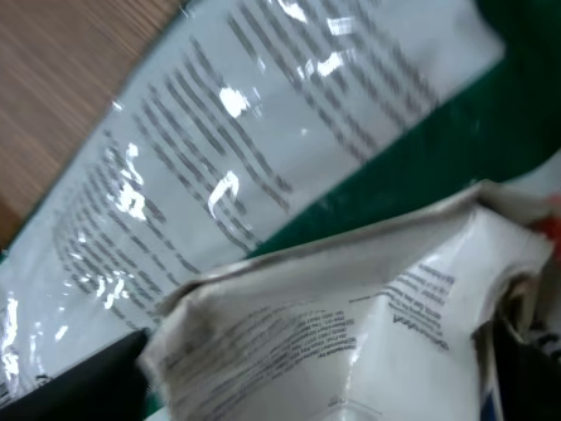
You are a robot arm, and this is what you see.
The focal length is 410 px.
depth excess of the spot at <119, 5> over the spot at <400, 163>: 0.9 in.
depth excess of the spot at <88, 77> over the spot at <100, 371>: 1.8 in.
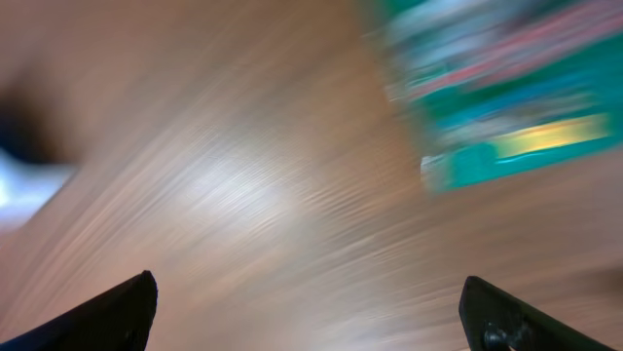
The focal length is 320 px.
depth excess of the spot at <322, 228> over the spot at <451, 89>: 2.5 in.
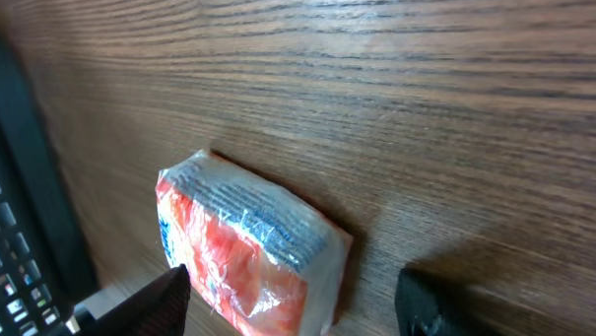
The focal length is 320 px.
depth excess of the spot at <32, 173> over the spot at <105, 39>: 5.7 in.
